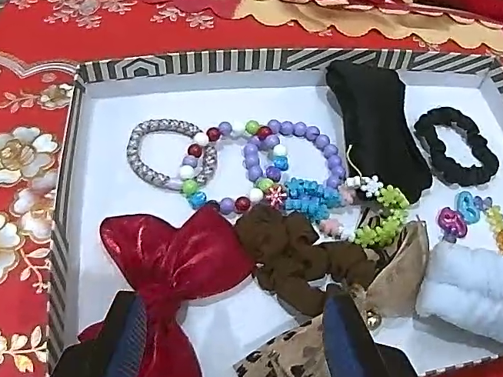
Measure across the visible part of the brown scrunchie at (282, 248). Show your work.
Real size ~ 4.1 cm
Edge pixels: (278, 298), (314, 232)
Apparent size = sqrt((314 - 278)**2 + (298 - 232)**2) = 75 px
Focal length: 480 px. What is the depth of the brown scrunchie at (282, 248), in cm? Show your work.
Depth = focal length * real size / apparent size = 480 * 4.1 / 75 = 26.2 cm
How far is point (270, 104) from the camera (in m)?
0.337
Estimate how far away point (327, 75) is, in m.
0.328
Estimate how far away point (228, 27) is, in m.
0.392
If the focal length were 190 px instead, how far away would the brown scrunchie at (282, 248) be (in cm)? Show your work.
Depth = focal length * real size / apparent size = 190 * 4.1 / 75 = 10.4 cm
